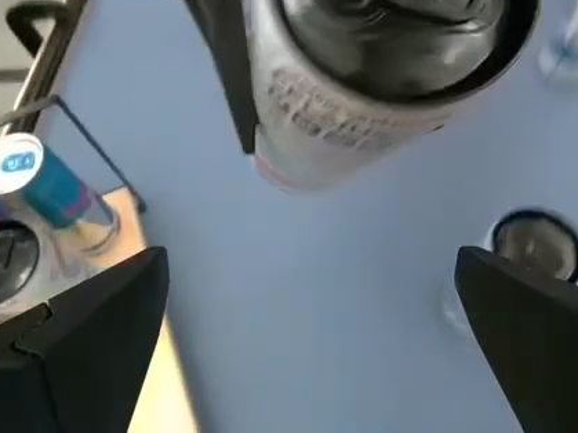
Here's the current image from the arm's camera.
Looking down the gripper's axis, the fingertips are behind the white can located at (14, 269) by 13.8 cm.
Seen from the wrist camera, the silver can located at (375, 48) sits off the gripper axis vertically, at 5.1 cm up.
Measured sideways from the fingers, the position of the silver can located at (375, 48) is 1.0 cm to the right.
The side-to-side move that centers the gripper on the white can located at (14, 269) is 16.7 cm to the left.
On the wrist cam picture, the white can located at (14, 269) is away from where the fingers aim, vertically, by 8.2 cm down.
